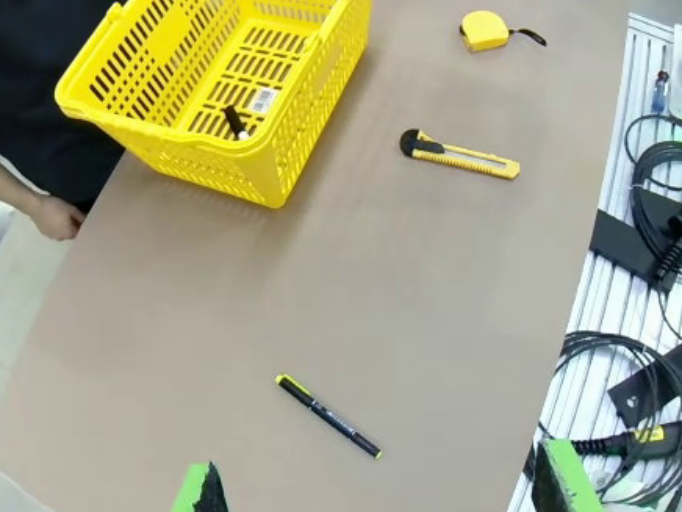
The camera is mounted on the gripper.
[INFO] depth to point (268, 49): 75.3 centimeters
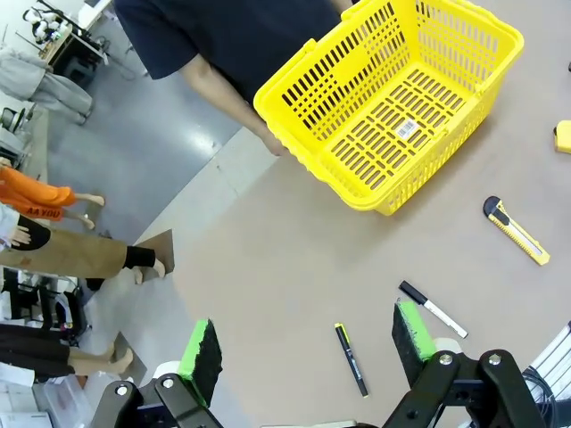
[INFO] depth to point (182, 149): 216.9 centimeters
